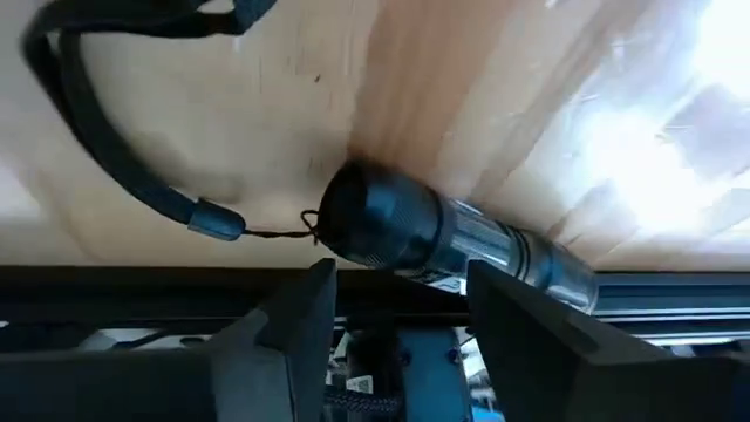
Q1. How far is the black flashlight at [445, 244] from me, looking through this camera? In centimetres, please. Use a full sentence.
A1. From the lens, the black flashlight at [445, 244] is about 10.4 cm away.

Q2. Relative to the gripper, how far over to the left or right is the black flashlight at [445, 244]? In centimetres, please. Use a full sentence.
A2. The off-center distance of the black flashlight at [445, 244] from the gripper centerline is 0.9 cm to the right.

